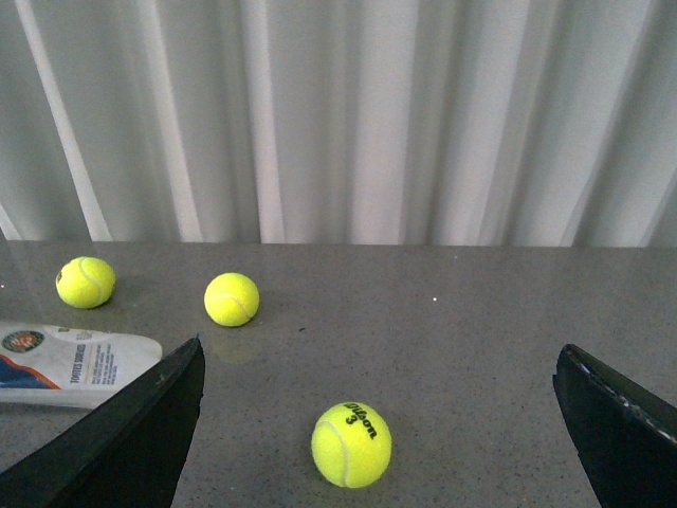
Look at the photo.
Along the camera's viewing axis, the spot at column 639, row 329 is 550 millimeters out.
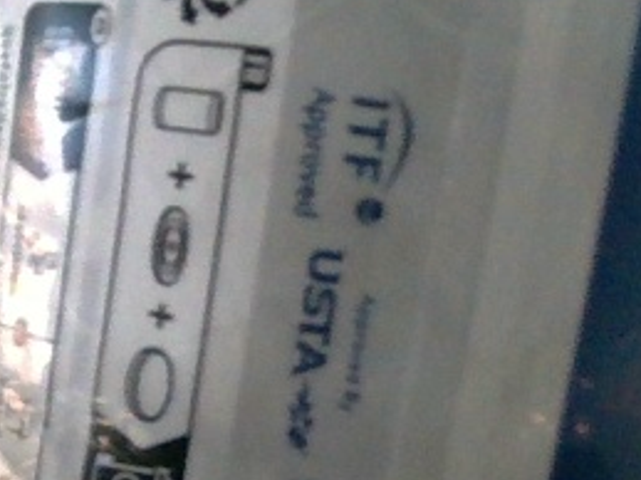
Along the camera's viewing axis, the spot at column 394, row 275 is 62 millimeters out.
